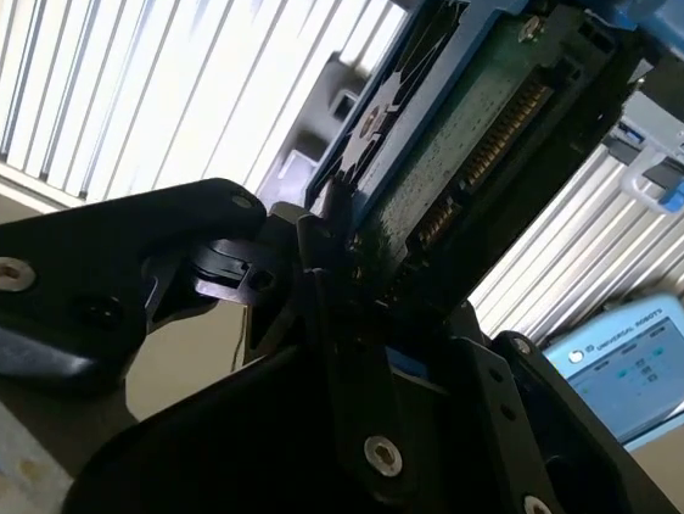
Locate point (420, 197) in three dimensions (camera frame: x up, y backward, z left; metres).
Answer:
(0.013, -0.110, -0.018)

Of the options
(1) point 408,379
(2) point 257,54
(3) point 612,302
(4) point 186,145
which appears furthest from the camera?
(3) point 612,302

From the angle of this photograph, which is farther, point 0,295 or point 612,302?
point 612,302

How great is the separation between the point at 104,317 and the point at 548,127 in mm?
84

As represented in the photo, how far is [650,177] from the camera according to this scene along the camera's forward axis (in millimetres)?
332

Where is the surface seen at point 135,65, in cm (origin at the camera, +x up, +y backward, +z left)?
(17.9, -44.7, 19.3)

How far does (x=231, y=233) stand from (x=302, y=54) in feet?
1.23

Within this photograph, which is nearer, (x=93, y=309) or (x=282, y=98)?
(x=93, y=309)

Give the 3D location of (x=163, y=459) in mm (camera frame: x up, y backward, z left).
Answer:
(-26, -62, 23)

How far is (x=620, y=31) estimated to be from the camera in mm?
84

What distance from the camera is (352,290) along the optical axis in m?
0.10

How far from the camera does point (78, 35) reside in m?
0.44

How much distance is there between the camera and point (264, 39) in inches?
16.95

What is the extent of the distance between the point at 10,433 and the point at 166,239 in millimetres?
40

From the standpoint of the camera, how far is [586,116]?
0.09m

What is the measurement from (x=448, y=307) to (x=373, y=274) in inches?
0.75

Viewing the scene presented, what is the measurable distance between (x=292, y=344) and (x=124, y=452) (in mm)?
42

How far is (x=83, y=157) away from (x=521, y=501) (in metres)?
0.54

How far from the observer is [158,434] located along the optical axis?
0.06 metres

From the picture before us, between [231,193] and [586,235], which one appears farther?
[586,235]

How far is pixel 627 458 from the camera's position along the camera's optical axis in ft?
0.31

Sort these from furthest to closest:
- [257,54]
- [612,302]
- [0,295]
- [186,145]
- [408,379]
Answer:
1. [612,302]
2. [186,145]
3. [257,54]
4. [408,379]
5. [0,295]

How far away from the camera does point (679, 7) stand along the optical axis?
2.84 inches
